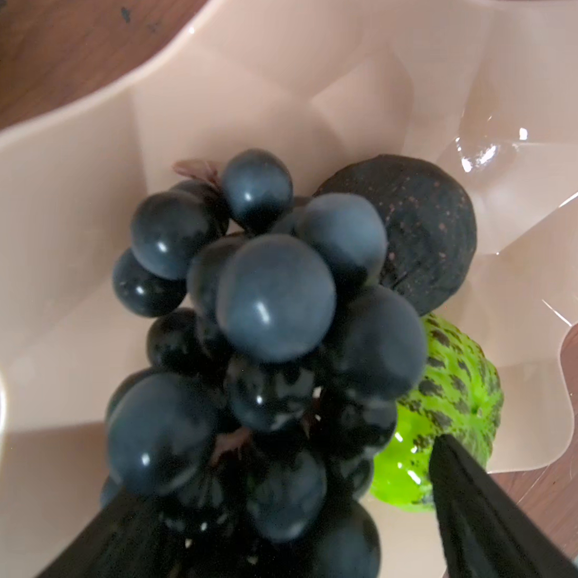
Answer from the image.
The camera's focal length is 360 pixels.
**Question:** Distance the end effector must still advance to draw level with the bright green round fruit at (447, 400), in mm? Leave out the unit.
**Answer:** 33

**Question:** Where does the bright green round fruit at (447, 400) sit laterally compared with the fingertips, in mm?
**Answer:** 48 to the right

